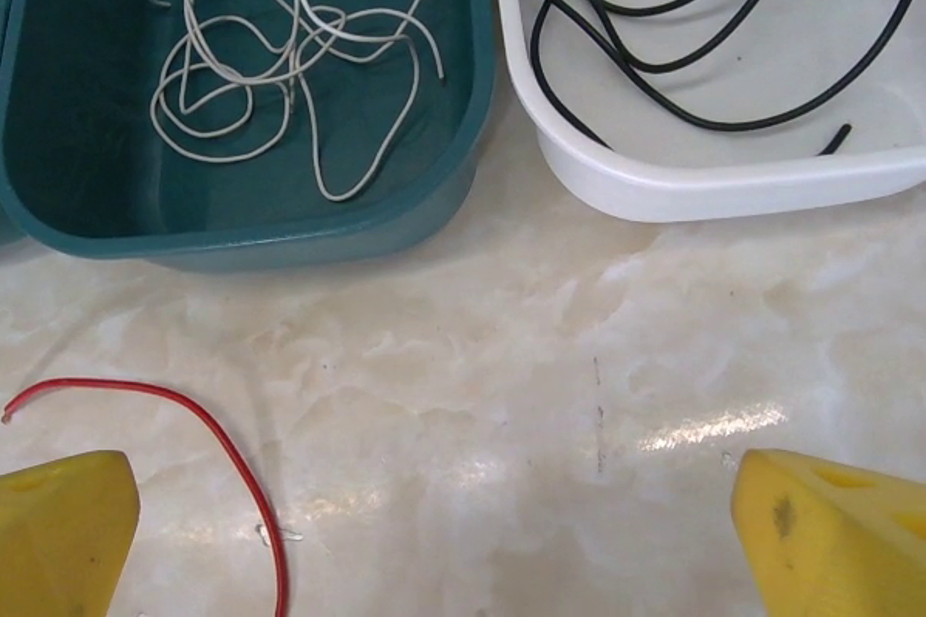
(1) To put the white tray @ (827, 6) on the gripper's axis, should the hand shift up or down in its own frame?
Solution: Up
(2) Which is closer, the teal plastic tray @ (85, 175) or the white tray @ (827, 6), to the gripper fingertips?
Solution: The teal plastic tray
